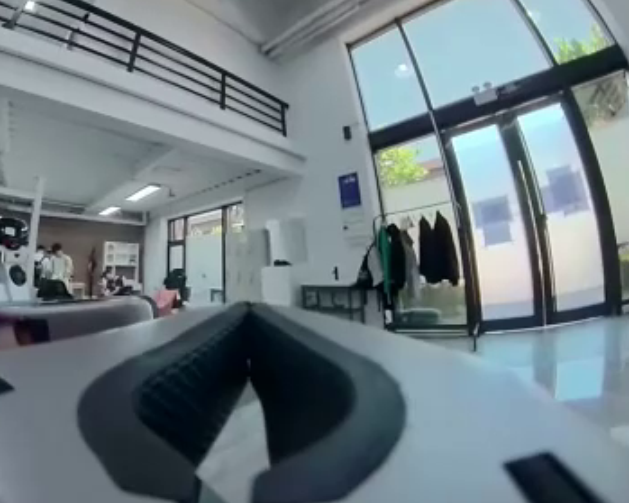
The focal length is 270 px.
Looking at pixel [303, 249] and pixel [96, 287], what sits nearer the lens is pixel [303, 249].
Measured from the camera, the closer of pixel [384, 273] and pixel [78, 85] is pixel [78, 85].
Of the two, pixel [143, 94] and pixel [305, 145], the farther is pixel [305, 145].
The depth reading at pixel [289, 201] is 4.13 m.
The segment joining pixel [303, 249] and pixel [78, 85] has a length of 3.41 m.
